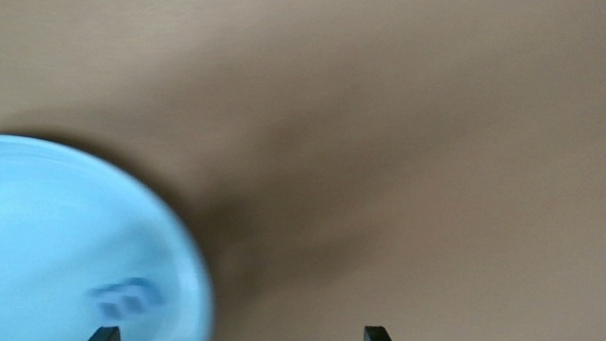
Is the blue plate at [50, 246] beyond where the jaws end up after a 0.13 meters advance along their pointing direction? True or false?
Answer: False.
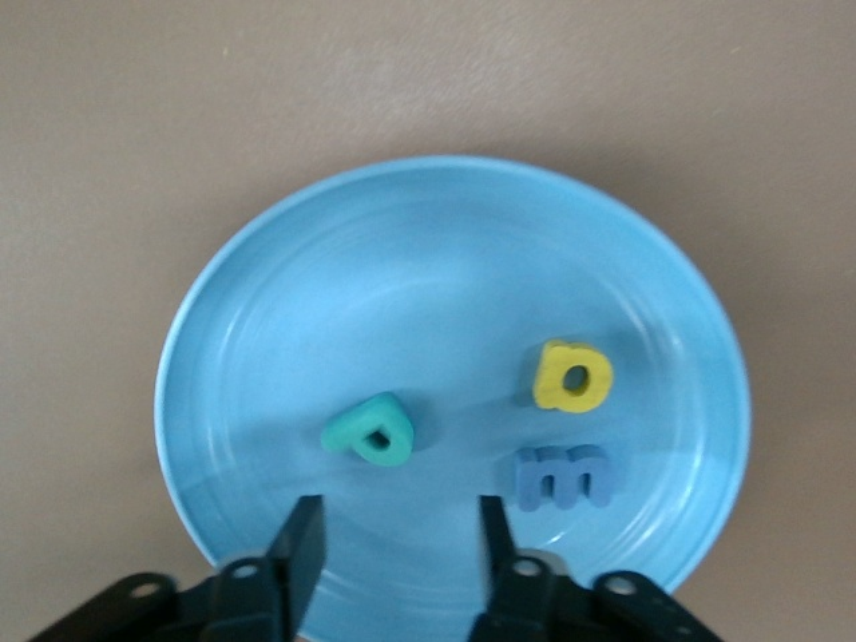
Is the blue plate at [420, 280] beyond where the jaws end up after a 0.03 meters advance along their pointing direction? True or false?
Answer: False.
